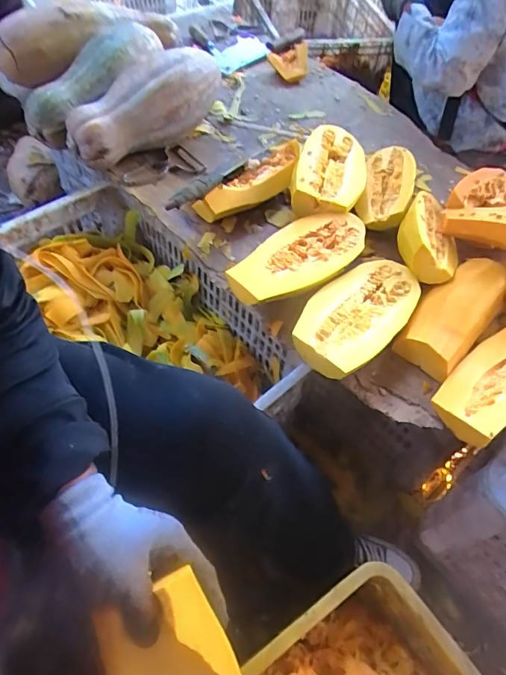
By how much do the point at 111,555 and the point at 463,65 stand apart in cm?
109.0

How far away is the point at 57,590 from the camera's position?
0.680m

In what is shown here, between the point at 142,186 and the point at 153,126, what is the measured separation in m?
0.103

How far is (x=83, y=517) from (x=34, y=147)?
102.4cm

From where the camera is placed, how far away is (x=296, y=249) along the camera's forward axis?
67.2 centimetres

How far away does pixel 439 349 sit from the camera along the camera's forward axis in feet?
1.896

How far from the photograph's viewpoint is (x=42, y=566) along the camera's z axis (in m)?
0.688

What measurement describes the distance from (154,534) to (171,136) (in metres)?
0.687

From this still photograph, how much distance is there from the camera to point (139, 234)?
0.848 m

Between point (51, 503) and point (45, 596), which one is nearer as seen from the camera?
point (51, 503)

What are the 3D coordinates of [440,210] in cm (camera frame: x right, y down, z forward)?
(31.4, -21.1, 75.5)

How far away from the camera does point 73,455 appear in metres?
0.360

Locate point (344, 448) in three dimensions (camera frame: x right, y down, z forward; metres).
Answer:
(0.176, 0.214, 0.870)

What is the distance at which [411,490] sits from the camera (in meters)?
0.803

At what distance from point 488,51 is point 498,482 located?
34.75 inches

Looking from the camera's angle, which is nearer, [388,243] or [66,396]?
[66,396]

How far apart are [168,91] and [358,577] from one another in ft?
2.504

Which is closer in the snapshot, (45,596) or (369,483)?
(45,596)

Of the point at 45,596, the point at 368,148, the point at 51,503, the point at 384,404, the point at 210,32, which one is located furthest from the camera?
the point at 210,32

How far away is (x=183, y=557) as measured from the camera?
367mm

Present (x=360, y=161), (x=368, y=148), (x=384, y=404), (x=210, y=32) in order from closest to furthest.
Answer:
(x=384, y=404)
(x=360, y=161)
(x=368, y=148)
(x=210, y=32)

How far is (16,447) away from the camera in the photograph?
33.5 centimetres

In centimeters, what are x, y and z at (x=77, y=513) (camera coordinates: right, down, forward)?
(-13.7, 13.7, 35.1)
